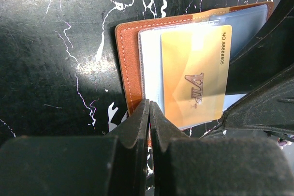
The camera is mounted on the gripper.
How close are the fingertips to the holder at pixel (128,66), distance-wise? The gap is 3.6 cm.
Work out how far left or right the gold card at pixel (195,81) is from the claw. Best guess: 3.8 cm to the right.
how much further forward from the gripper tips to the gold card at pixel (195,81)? 1.7 cm along the approach axis.
